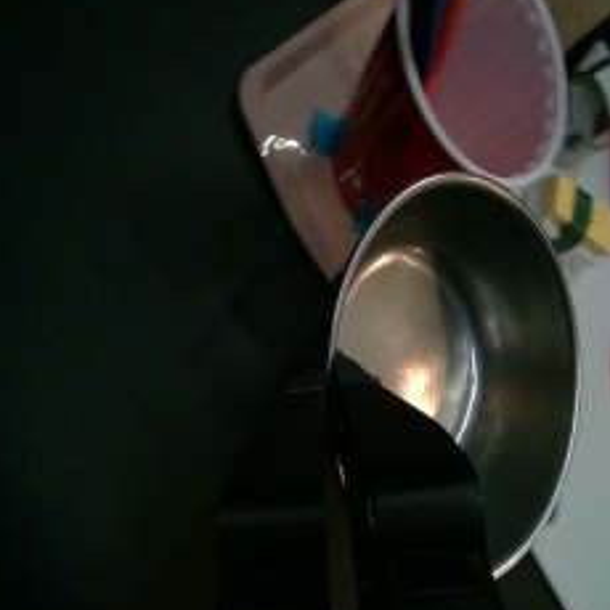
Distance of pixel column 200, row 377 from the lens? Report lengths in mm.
264 millimeters
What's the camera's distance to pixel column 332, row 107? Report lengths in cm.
31.8 centimeters
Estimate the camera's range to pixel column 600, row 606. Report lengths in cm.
32.0 centimeters
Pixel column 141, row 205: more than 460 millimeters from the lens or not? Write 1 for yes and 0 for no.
0
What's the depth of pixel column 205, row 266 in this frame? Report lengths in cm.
27.4 centimeters
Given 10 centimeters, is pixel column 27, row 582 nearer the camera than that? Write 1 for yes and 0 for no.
0
